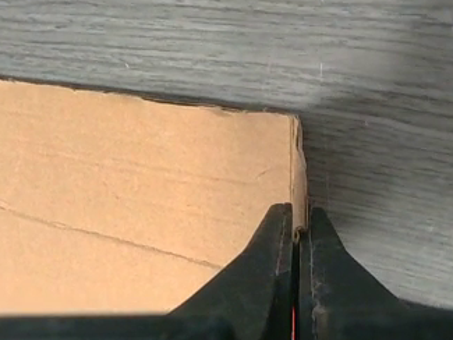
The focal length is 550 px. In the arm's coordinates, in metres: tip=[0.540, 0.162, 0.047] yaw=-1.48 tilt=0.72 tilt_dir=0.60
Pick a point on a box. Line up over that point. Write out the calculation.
Box: pixel (20, 197)
Where the gripper would land: (328, 183)
Error right in the picture ~ -0.143 m
Error up in the picture ~ -0.025 m
Picture right, in the arm's axes = (cos(yaw), sin(yaw)) = (cos(-1.48), sin(-1.48)) = (0.091, -0.996)
Picture up, in the arm's axes = (-sin(yaw), cos(yaw)) = (0.996, 0.091)
Move = error right * picture right + error up * picture up = -0.143 * (0.091, -0.996) + (-0.025) * (0.996, 0.091) = (-0.038, 0.140) m
Goal = tip + move = (0.540, 0.162) + (-0.038, 0.140) = (0.502, 0.302) m
Distance to move = sqrt((-0.038)**2 + 0.140**2) = 0.145 m
Lined up before moving (within 0.02 m)? 0.145 >= 0.02, so no
